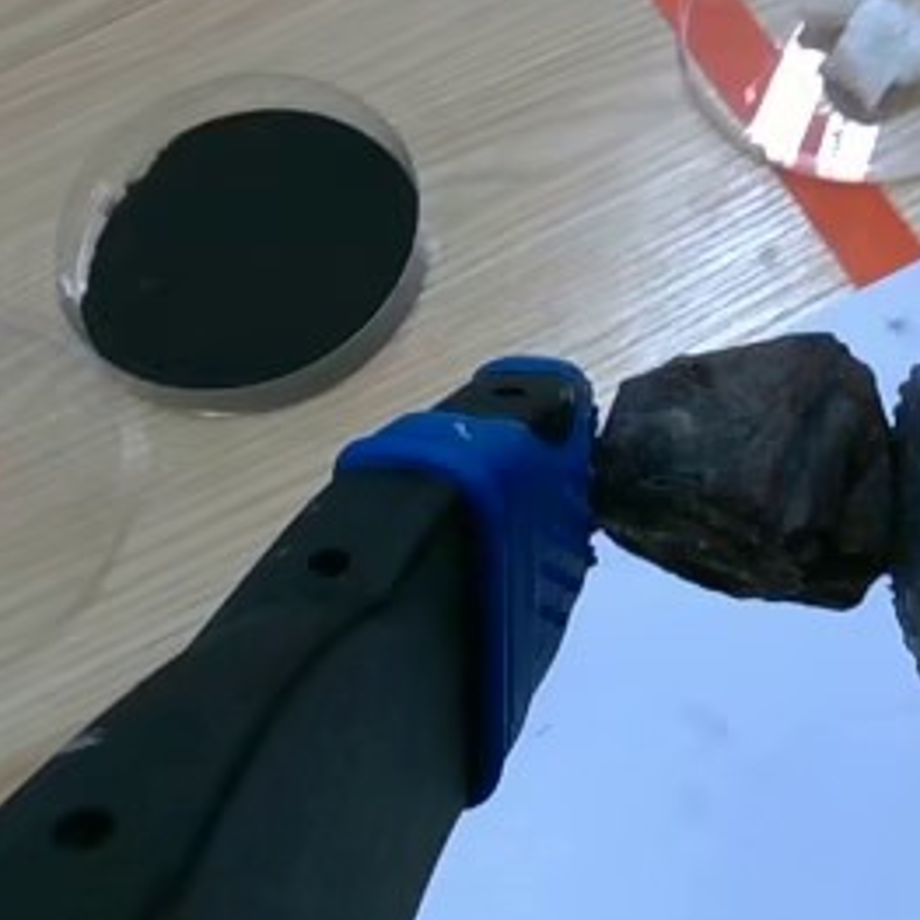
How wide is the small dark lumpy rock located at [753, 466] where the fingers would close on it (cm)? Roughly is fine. 3 centimetres
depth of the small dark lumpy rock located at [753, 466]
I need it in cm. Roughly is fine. 13 centimetres
